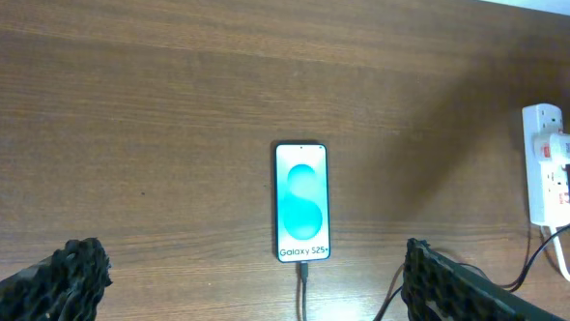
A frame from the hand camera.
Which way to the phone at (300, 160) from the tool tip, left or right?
right

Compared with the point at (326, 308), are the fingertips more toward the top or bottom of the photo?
top

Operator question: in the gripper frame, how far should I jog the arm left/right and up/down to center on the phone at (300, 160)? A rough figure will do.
0.05m right, 0.13m down

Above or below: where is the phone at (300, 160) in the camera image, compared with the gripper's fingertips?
above

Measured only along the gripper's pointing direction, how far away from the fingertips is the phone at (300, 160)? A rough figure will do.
0.31m

